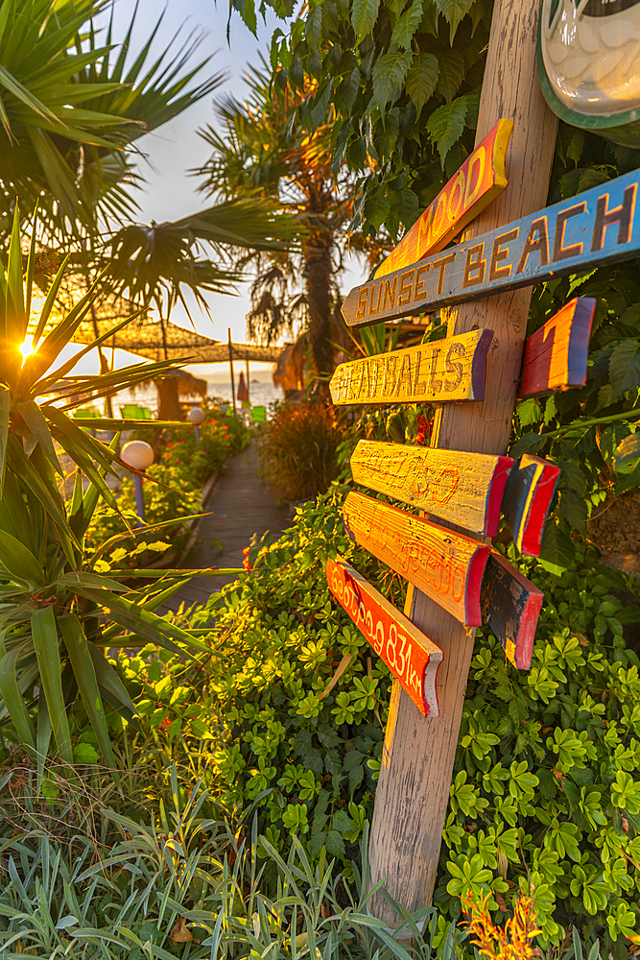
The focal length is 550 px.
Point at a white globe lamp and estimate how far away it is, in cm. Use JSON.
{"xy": [138, 463], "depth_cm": 422.8}
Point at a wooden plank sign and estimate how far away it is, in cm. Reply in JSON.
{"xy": [436, 480], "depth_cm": 156.4}
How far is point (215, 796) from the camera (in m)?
2.14
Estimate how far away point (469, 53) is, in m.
1.75
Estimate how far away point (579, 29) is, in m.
1.39
